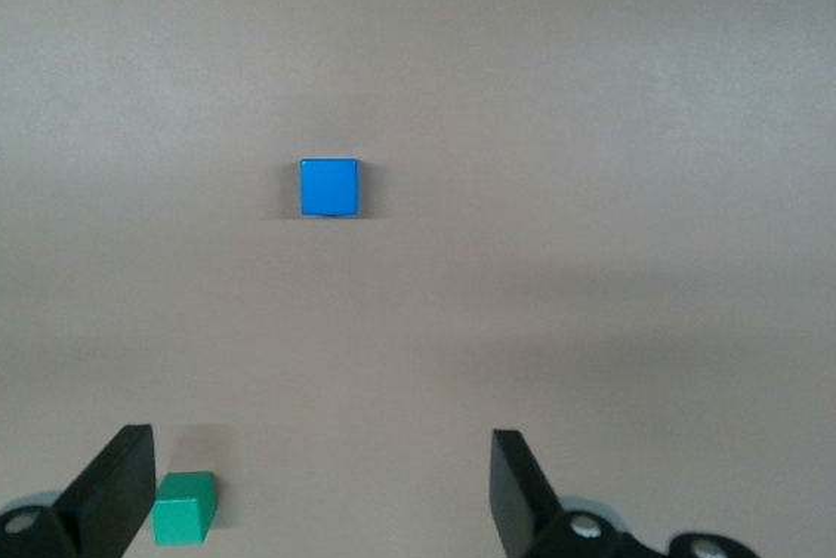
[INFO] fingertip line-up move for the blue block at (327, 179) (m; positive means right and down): (-0.02, -0.07)
